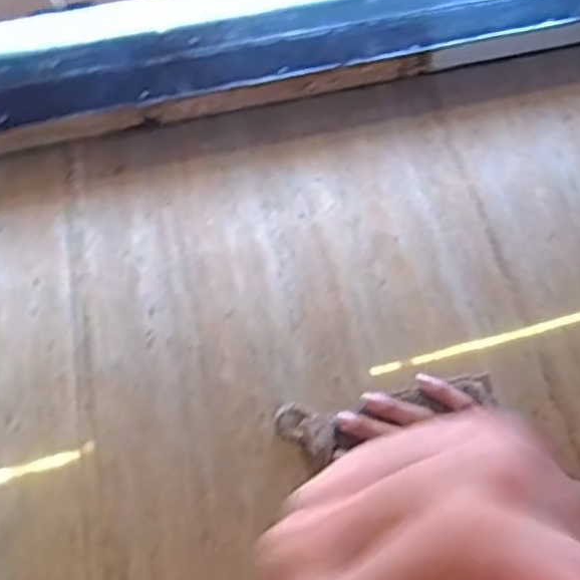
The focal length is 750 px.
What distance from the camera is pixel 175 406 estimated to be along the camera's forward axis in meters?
0.617

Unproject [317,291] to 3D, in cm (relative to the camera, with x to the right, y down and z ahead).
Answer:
(2.4, 0.0, 64.2)

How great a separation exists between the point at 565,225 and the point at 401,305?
169 millimetres

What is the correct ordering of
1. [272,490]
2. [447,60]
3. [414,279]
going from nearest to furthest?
[272,490] → [414,279] → [447,60]

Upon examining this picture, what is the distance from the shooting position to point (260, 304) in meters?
0.642

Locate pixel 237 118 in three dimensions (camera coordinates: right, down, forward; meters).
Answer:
(-0.051, -0.166, 0.719)

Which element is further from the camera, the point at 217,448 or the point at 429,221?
the point at 429,221

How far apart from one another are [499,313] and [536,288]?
40 millimetres

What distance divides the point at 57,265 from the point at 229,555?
0.278m

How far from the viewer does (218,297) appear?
0.648 m

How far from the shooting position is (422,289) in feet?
2.077

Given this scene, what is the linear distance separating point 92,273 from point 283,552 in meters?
0.525

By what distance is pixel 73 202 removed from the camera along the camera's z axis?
27.49 inches

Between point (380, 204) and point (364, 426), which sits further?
point (380, 204)

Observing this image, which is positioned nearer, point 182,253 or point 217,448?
point 217,448

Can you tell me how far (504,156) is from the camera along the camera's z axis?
26.72 inches

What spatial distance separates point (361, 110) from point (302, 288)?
0.204 m

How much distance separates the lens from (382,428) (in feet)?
1.897

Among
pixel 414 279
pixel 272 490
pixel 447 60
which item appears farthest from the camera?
pixel 447 60

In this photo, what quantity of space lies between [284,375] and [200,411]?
0.070 meters

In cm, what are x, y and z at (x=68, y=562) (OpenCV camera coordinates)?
(-15.0, 18.5, 57.9)

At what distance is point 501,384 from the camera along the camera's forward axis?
59.8 cm

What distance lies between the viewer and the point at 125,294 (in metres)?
0.656
